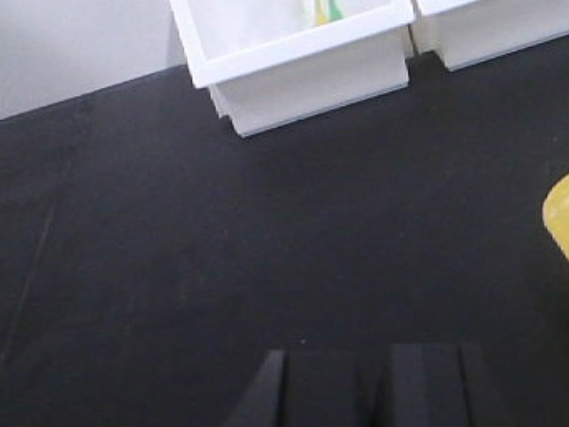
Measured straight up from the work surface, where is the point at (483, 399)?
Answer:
0.163 m.
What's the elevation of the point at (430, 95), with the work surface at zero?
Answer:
0.000 m.
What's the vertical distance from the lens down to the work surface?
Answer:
0.237 m.
